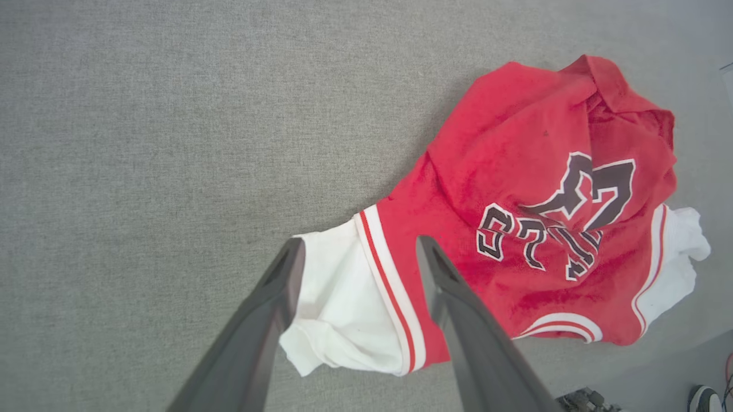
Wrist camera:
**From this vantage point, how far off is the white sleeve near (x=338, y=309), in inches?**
7.4 inches

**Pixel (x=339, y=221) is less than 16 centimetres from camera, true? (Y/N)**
N

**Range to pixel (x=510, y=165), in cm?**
19.2 centimetres

